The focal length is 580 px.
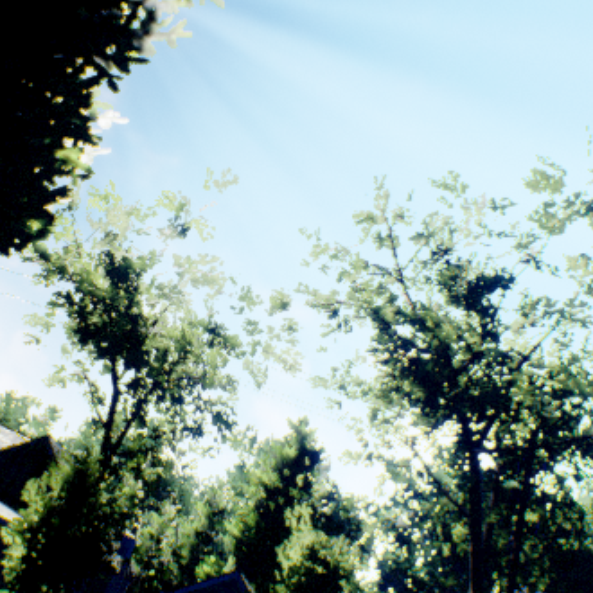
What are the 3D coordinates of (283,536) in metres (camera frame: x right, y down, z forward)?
(-1.81, 23.68, 58.95)

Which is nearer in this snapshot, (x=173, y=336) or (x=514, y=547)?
(x=514, y=547)

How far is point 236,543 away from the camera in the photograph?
204ft

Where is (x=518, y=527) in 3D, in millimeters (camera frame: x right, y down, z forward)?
(6143, 6564, 18125)

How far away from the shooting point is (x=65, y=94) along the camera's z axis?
6272 mm

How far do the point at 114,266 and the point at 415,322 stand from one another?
39.6 feet

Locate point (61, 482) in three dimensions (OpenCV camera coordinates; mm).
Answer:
(-7824, 6161, 18409)

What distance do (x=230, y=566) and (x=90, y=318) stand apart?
146 feet

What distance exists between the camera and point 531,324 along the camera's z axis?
71.7ft

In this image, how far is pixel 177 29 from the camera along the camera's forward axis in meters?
8.09

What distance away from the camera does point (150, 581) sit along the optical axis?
67.2 metres

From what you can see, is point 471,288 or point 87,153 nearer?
point 87,153

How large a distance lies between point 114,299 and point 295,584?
12.0 meters

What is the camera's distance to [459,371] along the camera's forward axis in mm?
24496

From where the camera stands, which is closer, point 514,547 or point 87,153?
point 87,153

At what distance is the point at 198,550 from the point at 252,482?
1635cm

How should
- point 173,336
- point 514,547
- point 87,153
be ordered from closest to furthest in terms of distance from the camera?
point 87,153 → point 514,547 → point 173,336

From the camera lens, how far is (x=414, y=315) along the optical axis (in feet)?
78.5

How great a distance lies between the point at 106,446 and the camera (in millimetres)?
22650

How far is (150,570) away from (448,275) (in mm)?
61916

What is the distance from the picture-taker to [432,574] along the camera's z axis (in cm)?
7715

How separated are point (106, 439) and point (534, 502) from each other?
19113 mm

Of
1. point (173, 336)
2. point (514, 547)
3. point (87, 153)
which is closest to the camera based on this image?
point (87, 153)
